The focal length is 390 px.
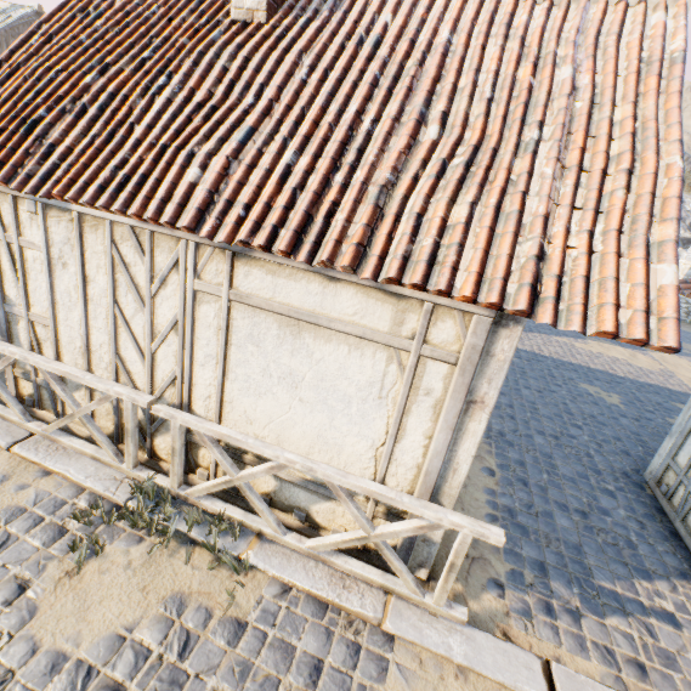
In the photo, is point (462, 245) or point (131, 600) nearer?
point (462, 245)

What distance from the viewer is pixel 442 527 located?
3326 millimetres

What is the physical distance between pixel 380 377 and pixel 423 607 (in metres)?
2.26

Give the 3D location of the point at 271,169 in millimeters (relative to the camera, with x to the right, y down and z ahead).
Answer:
(-699, -1656, 3612)

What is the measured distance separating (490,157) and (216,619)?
4.61 metres

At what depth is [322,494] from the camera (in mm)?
4011

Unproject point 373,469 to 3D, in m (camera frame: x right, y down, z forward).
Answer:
(0.26, 1.19, 3.76)

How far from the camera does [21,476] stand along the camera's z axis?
4203 mm

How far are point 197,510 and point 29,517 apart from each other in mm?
1618

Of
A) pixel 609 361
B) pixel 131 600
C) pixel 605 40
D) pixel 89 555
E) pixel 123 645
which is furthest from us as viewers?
pixel 609 361

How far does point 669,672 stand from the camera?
3.72 metres

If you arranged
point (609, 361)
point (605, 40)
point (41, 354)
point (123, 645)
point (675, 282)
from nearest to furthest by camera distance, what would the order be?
point (675, 282) < point (123, 645) < point (605, 40) < point (41, 354) < point (609, 361)

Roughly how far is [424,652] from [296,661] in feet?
3.65

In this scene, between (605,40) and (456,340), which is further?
(605,40)

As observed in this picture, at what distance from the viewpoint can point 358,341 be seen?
3378 mm

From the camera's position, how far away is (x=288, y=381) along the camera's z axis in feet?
12.2

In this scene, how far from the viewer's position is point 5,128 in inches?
164

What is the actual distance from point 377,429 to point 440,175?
232 centimetres

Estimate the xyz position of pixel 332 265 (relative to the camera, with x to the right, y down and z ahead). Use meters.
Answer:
(-0.11, -0.64, 3.09)

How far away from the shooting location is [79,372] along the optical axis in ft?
13.6

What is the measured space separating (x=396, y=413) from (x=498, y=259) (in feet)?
4.98

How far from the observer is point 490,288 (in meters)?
2.87

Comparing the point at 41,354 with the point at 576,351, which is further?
the point at 576,351
